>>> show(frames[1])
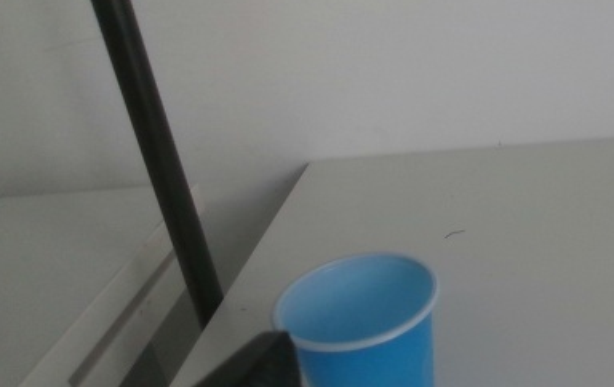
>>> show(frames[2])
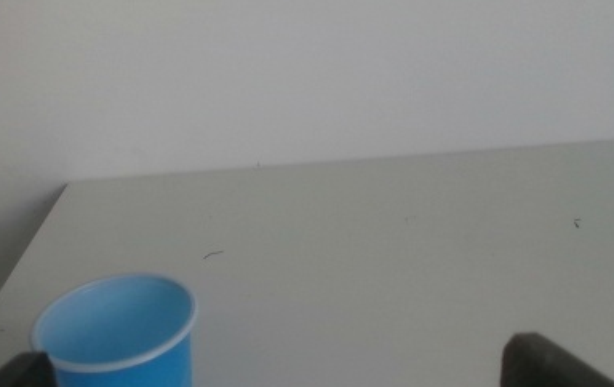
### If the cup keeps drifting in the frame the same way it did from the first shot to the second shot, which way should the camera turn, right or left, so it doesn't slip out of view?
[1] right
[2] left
[2] left

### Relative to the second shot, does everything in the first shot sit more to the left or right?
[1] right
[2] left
[1] right

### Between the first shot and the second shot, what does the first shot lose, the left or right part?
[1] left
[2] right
[2] right

